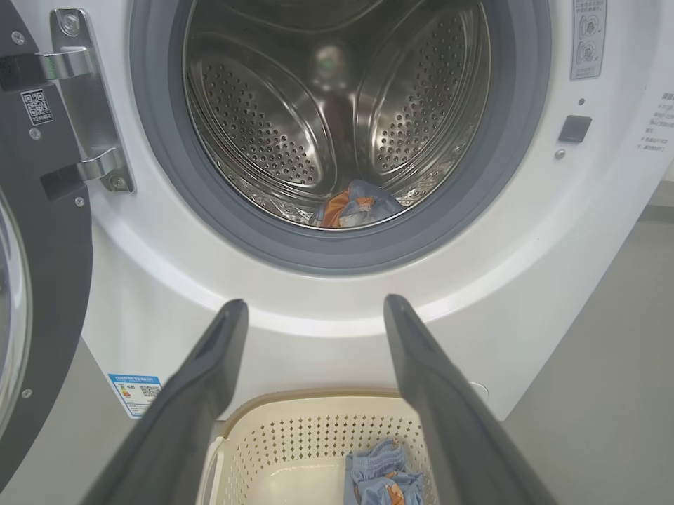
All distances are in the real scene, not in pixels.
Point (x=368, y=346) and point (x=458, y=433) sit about 35.7 cm from each other.
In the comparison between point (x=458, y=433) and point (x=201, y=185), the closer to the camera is point (x=458, y=433).
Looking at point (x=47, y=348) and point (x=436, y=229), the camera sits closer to point (x=47, y=348).
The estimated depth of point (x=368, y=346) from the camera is 41.1 cm.
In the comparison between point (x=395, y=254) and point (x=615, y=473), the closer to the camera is point (x=395, y=254).
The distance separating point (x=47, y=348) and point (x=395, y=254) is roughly 30.5 cm.
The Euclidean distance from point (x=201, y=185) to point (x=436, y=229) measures 22.6 cm.
